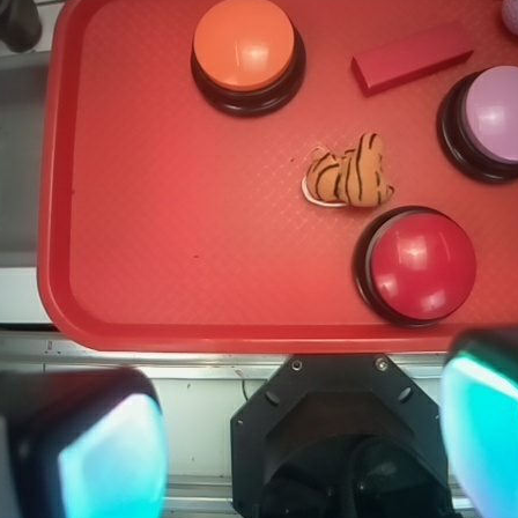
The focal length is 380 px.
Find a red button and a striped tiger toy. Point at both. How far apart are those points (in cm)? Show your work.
Red button: pixel (421, 261), depth ~ 24.8 cm
Striped tiger toy: pixel (348, 177), depth ~ 25.2 cm
Gap across the image ~ 7.3 cm
Depth gap = 25.2 - 24.8 = 0.4 cm
Total distance = sqrt(gap across the image**2 + depth gap**2) = sqrt(7.3**2 + 0.4**2) = 7.3 cm
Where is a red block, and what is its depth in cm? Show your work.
Location: (412, 58)
Edge pixels: (405, 37), (419, 78)
Apparent span = sqrt((419 - 405)**2 + (78 - 37)**2) = 43 px
True span ~ 3.2 cm
Depth = focal length * true span / apparent span = 380 * 3.2 / 43 = 28.3 cm
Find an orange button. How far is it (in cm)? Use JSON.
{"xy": [244, 43], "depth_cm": 25.9}
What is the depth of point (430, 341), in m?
0.273
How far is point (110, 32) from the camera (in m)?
0.290
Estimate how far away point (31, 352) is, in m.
0.277
